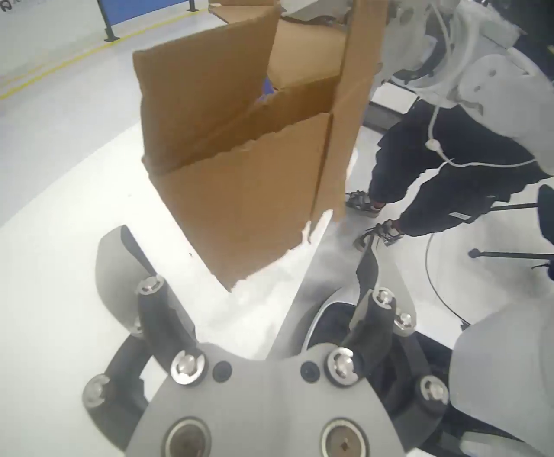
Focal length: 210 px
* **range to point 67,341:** 31 centimeters.
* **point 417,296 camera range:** 110 centimeters.
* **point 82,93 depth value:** 177 centimeters.
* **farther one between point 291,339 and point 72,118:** Point 72,118.
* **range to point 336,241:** 121 centimeters.
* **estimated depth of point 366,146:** 169 centimeters.
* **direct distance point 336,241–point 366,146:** 99 centimeters.
